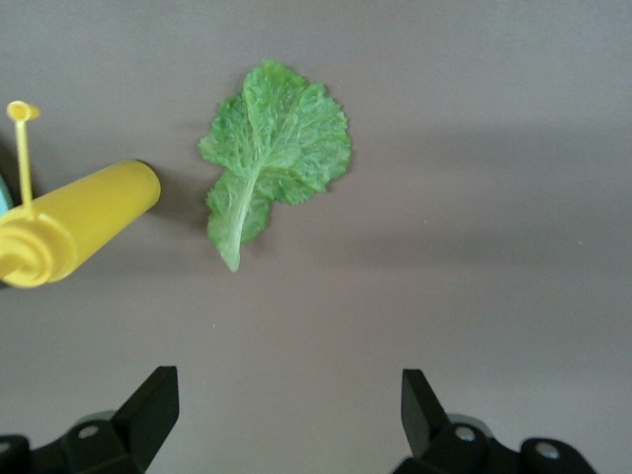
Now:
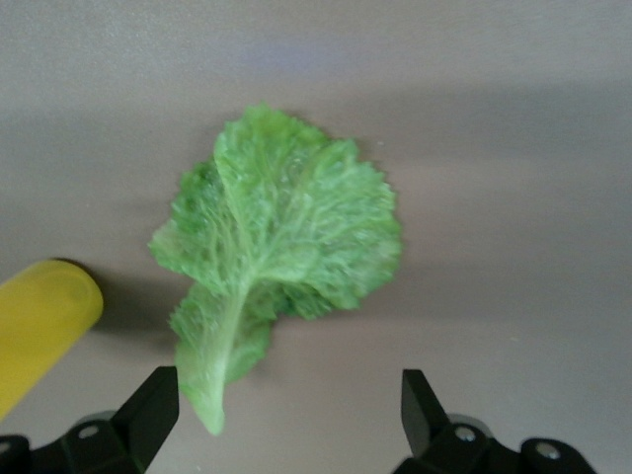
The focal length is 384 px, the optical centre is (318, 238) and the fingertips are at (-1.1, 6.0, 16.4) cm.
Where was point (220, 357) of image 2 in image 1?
[239, 217]
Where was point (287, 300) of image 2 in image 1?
[280, 190]
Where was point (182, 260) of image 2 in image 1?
[218, 155]
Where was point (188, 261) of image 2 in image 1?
[221, 156]
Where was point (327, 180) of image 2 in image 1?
[306, 106]
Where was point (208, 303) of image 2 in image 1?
[232, 184]
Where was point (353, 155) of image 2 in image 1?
[321, 92]
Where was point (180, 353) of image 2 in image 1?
[211, 220]
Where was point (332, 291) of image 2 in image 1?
[308, 177]
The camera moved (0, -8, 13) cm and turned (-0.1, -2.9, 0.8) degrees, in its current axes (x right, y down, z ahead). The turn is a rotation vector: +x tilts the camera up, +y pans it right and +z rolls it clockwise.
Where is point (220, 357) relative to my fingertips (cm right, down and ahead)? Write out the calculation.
Match in image 1: (239, 217)
Lens distortion: small
With the camera's turn undone = (239, 217) rotated by (0.1, 2.9, -0.8) degrees = (259, 217)
Parallax in y = 217 − 357 = -140 px
Pixels from centre = 217 − 238 = -21 px
Depth = (focal length × move down − pixels from centre × move ahead) / parallax = (384 × (-8) − (-21) × 13) / (-140) = (-3072 − (-273)) / (-140) = -2799 / (-140) = 20.0 cm
Right of the camera = (x − centre x) × depth / focal length = (220 − 318) × 20.0 / 384 = -5.1 cm
Down from the camera = (y − centre y) × depth / focal length = (357 − 238) × 20.0 / 384 = 6.2 cm
Offset = (right, down, depth) − fingertips = (-5.1, 6.2, 20.0) − (-1.1, 6.0, 16.4) = (-4.0, 0.2, 3.6) cm
Between the fingers? no
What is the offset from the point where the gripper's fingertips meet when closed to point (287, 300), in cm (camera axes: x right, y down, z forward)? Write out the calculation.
Match in image 1: (280, 190)
Lens distortion: small
With the camera's turn undone = (280, 190) rotated by (0.1, 2.9, -0.8) degrees = (299, 190)
Parallax in y = 190 − 300 = -110 px
Pixels from centre = 190 − 238 = -48 px
Depth = (focal length × move down − pixels from centre × move ahead) / parallax = (384 × (-8) − (-48) × 13) / (-110) = (-3072 − (-624)) / (-110) = -2448 / (-110) = 22.3 cm
Right of the camera = (x − centre x) × depth / focal length = (287 − 318) × 22.3 / 384 = -1.8 cm
Down from the camera = (y − centre y) × depth / focal length = (300 − 238) × 22.3 / 384 = 3.6 cm
Offset = (right, down, depth) − fingertips = (-1.8, 3.6, 22.3) − (-1.1, 6.0, 16.4) = (-0.7, -2.4, 5.9) cm
Between the fingers? no
